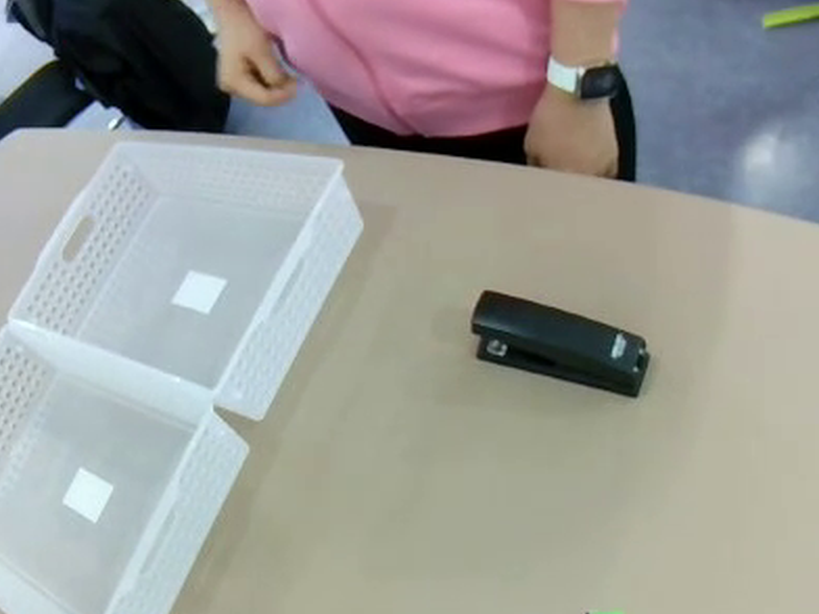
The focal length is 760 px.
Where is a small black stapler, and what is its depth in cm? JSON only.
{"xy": [527, 335], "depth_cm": 47.5}
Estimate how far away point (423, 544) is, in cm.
50.0
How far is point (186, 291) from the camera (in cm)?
68.1
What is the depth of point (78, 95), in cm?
200.3
